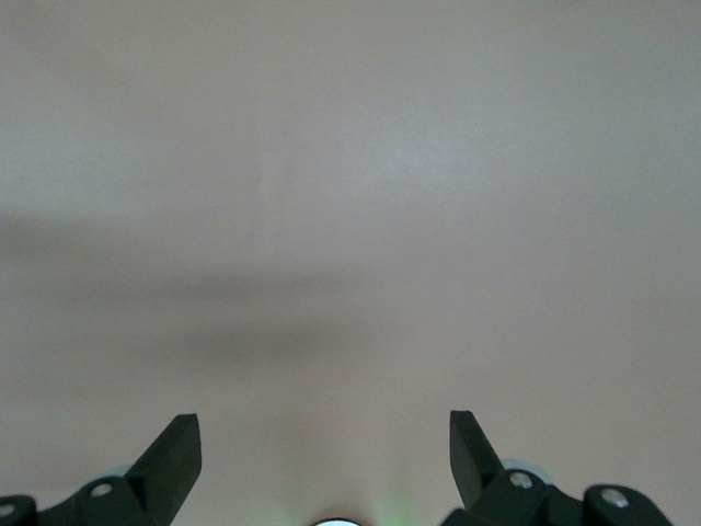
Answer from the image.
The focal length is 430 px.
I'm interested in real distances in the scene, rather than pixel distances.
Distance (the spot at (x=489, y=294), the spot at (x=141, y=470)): 61.6 cm
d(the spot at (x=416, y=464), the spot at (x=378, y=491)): 8.3 cm
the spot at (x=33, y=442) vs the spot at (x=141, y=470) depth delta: 60.1 cm
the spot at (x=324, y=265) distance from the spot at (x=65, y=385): 48.2 cm
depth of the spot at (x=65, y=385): 70.2 cm
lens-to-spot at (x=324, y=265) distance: 66.7 cm
